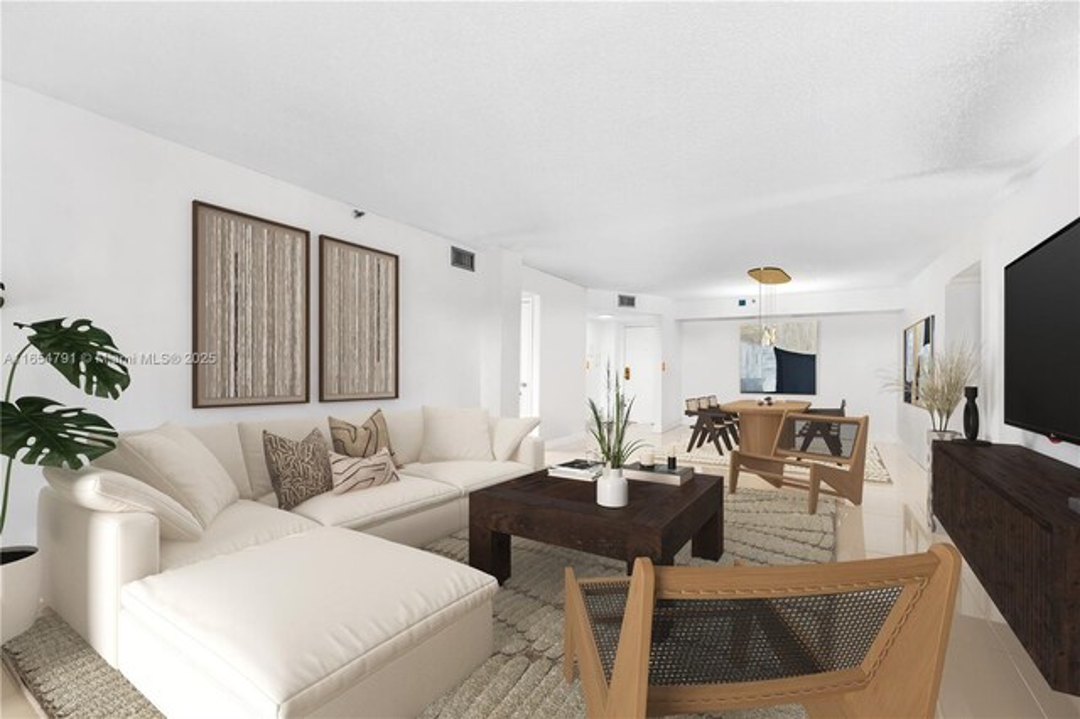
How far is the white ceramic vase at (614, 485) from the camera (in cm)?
262.1
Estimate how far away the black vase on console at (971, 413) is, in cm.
371.5
